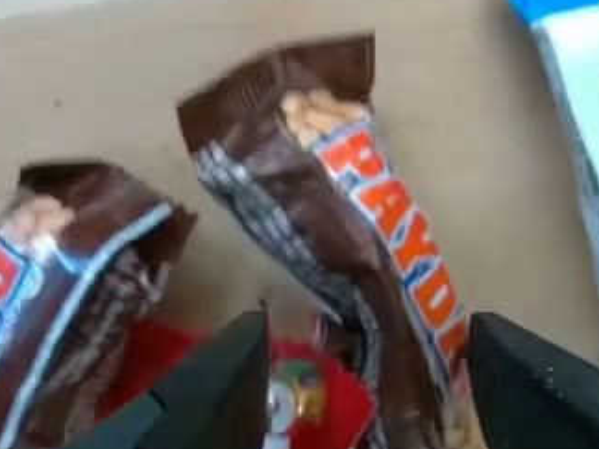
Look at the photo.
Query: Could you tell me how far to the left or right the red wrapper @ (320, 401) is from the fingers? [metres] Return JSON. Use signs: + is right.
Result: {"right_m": -0.012}
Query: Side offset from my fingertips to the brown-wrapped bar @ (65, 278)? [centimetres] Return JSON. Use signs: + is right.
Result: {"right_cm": -5.3}
